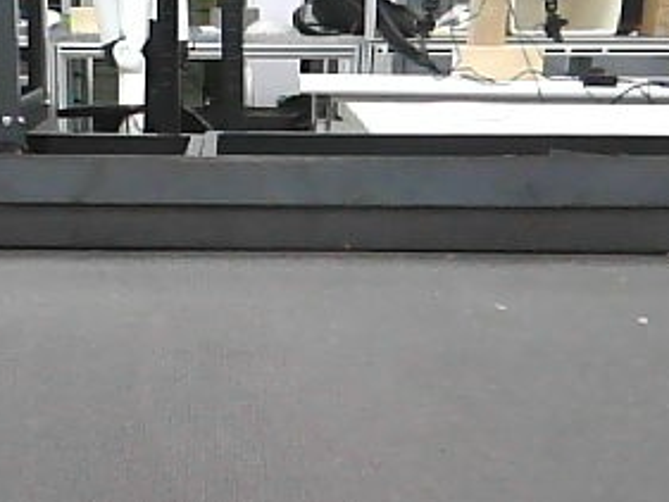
Depth estimate for point x=382, y=167, please. (in metres)
Answer:
1.018m
What depth would a depth sensor at the camera report for point x=41, y=246? (in metres)
Answer:
0.990m
I want to know how far point x=624, y=267 is from the camera. (in metres)
Answer:
1.000m
Depth-wise, point x=165, y=222 or point x=536, y=498: which comes first?
Answer:
point x=536, y=498
How far does the camera sit from point x=27, y=222? (in metres)
Answer:
0.985m
Estimate how far from the lens point x=617, y=198 is. (in metres)
Answer:
1.033m
